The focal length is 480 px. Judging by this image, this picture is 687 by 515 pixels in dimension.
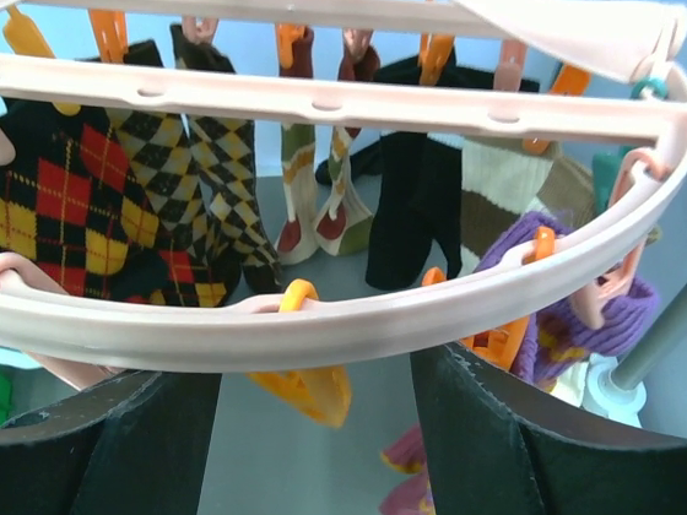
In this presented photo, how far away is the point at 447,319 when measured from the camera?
0.342 feet

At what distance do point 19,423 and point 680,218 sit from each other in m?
0.52

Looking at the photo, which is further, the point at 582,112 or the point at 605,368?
the point at 605,368

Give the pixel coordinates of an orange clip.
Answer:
(304,388)

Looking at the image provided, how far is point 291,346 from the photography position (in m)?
0.10

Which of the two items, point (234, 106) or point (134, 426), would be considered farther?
point (234, 106)

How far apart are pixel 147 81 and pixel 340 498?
1.357 feet

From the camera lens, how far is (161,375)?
9.5 cm

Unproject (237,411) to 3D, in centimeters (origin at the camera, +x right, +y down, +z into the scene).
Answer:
(-11.3, 16.4, 50.5)

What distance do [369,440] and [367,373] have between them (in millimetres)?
72

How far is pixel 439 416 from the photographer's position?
0.371 ft

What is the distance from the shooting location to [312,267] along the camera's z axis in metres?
0.60

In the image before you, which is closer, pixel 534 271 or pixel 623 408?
pixel 534 271

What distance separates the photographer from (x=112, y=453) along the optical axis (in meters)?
0.07

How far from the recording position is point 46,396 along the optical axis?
51.5 cm

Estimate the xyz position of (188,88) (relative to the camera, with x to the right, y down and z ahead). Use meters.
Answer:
(-0.055, -0.060, 0.168)

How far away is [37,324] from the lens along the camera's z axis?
9.2cm

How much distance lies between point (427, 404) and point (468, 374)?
0.03 metres
